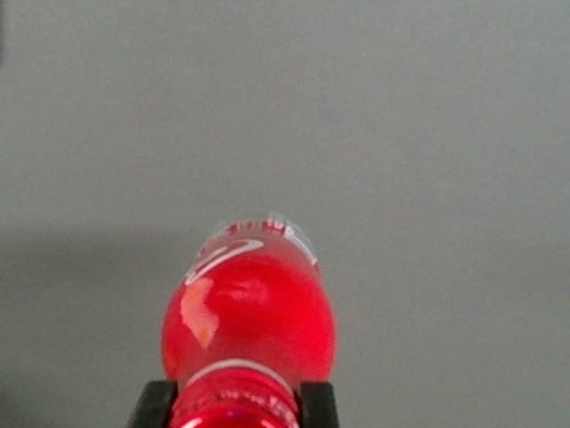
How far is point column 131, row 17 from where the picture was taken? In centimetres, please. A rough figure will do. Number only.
58
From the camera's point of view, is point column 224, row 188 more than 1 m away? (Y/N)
N
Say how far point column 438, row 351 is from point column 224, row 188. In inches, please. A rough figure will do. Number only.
10
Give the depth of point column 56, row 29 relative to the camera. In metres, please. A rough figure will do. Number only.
0.58
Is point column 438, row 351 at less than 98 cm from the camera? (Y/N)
Y
